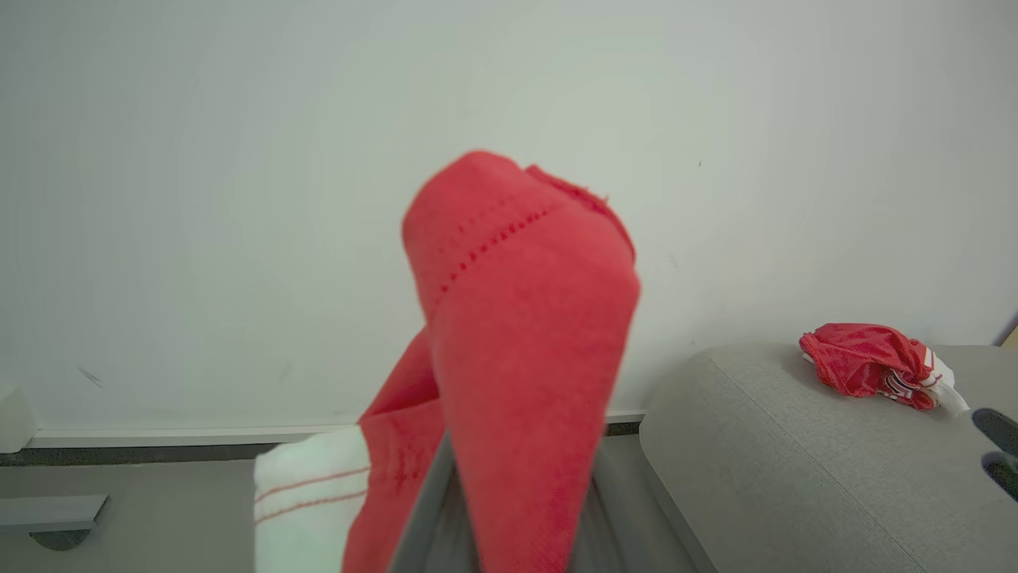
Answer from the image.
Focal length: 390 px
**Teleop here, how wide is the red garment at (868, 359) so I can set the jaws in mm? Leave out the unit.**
102

